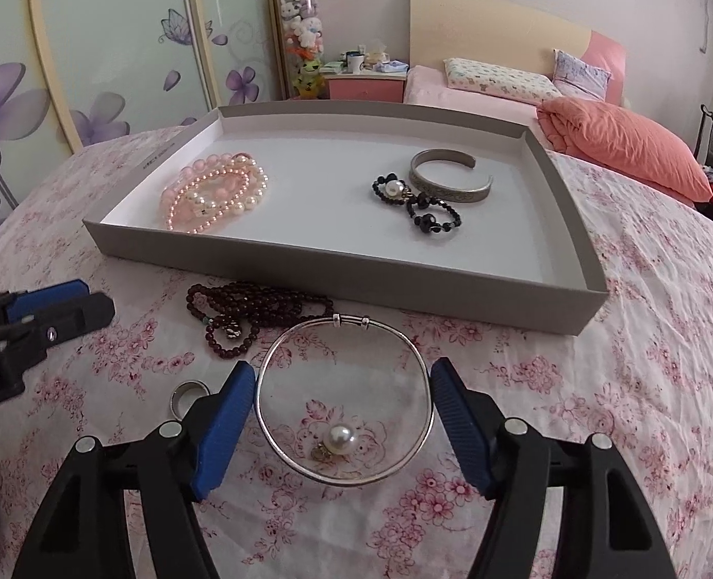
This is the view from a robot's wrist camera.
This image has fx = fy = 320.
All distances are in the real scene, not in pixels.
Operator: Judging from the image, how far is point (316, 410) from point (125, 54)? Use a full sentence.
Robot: distance from point (316, 410) to point (125, 54) is roughly 133.3 cm
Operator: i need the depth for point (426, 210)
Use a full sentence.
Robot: In this image, the depth of point (426, 210) is roughly 20.2 cm.
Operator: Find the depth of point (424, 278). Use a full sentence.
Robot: Point (424, 278) is at a depth of 13.0 cm.
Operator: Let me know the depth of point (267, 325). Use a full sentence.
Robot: Point (267, 325) appears at a camera distance of 15.0 cm.
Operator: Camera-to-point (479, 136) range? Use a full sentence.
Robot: The distance between the lens and point (479, 136) is 25.7 cm.
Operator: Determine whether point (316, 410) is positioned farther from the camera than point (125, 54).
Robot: No
